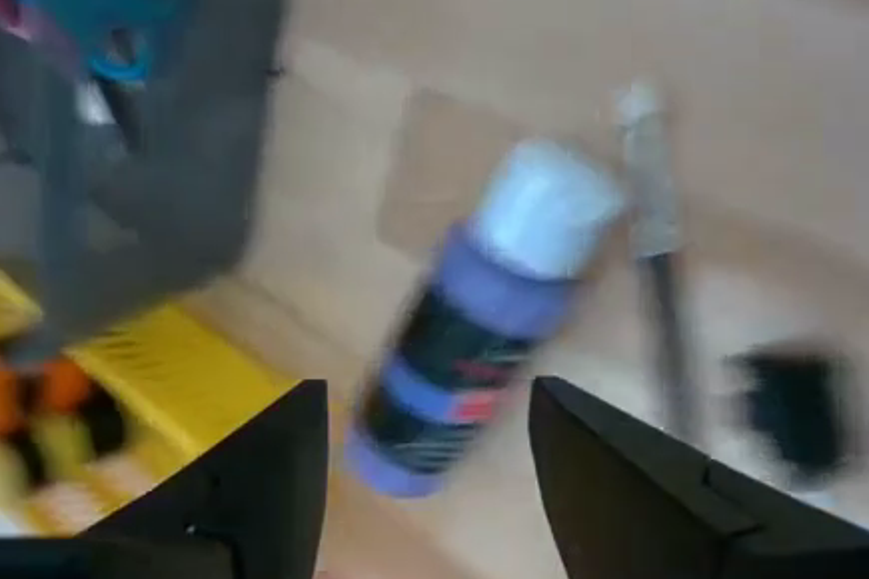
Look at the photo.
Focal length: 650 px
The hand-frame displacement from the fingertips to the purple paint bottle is 1.5 cm to the right, 0.4 cm up and 4.1 cm forward.
